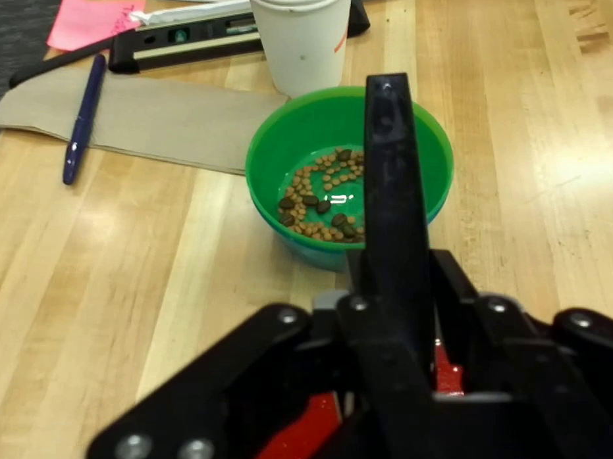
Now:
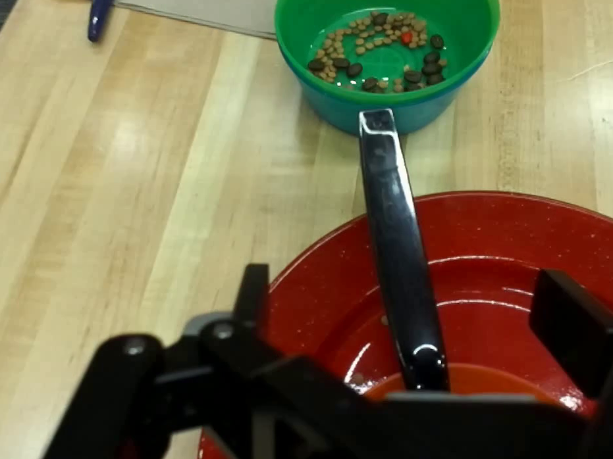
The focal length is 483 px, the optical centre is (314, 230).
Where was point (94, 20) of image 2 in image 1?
[69, 163]
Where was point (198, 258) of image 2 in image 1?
hidden
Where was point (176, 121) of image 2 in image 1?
[151, 262]
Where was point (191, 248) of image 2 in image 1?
hidden
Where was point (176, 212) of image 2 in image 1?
[152, 359]
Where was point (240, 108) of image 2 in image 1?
[214, 245]
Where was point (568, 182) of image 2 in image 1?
[535, 307]
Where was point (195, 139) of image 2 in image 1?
[170, 280]
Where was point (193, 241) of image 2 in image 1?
hidden
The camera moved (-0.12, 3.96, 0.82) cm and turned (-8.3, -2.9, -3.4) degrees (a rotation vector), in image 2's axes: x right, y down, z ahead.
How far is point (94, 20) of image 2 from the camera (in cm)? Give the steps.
Same point in image 1: (69, 163)
Lens distortion: small
Without the rotation = (69, 163) rotated by (8.3, 2.9, 3.4) degrees = (98, 78)
Shift in y = 78 - 20 = 58 px
Pixels from centre = 78 - 230 = -152 px
Depth = (focal length * move down - pixels from centre * move ahead) / shift = (483 * 3.96 - (-152) * 0.82) / 58 = (1912.68 - (-124.64)) / 58 = 2037.32 / 58 = 35.1 cm
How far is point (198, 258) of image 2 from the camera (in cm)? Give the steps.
Same point in image 1: hidden, so can't triangulate
Estimated depth: about 27.5 cm
